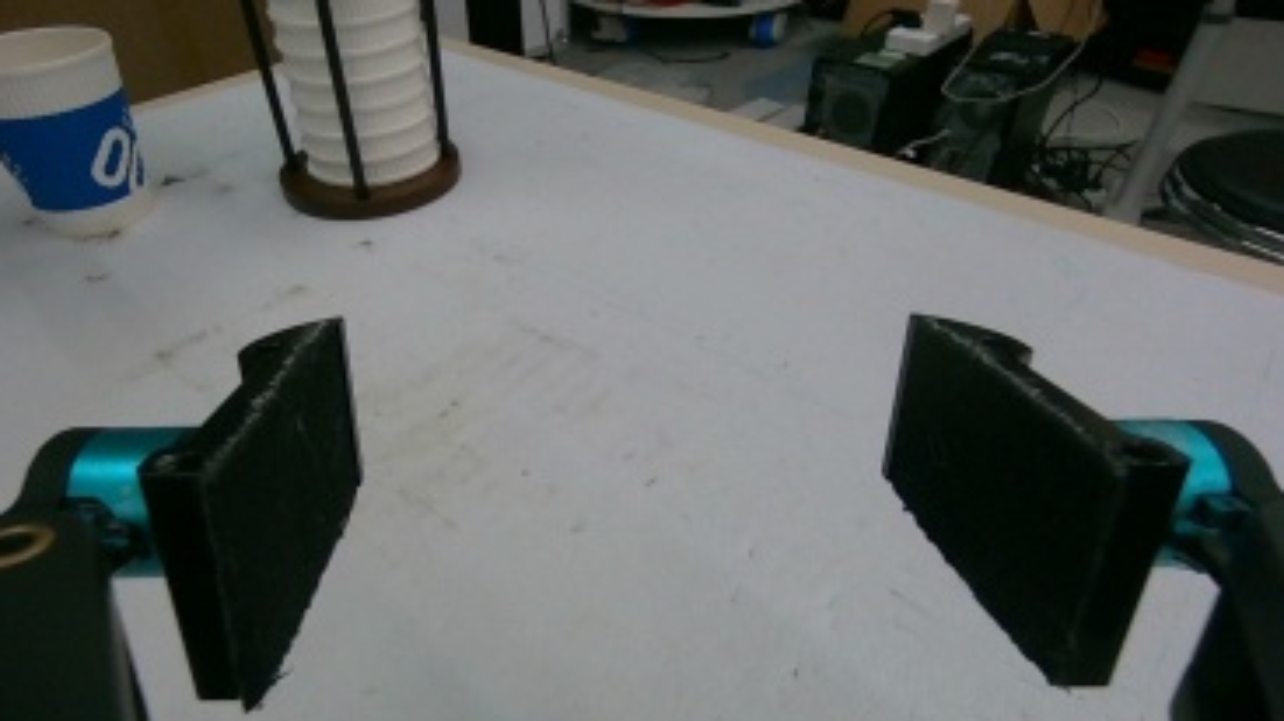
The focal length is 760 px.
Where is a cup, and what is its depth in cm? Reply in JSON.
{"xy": [29, 78], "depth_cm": 36.4}
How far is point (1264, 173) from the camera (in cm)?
90.7
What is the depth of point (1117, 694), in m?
0.20
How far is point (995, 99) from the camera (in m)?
1.49
